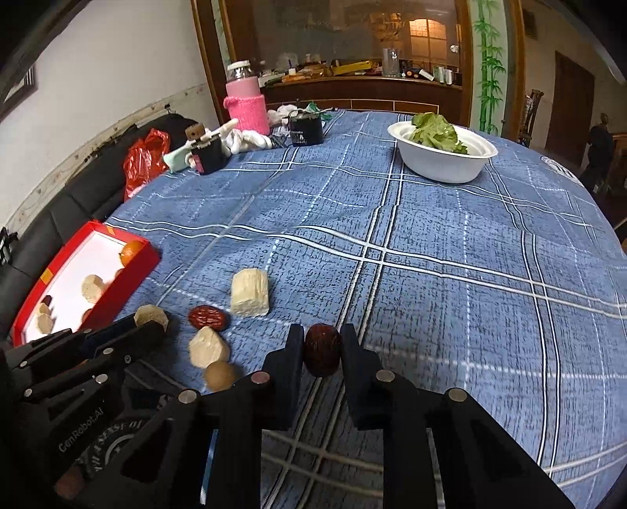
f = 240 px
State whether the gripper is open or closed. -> The gripper is partly closed, with a small gap between its jaws.
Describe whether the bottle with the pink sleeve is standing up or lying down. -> standing upright
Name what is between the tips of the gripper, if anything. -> a dark red date
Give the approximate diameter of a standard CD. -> about 12 centimetres
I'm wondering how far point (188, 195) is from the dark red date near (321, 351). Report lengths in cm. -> 32.3
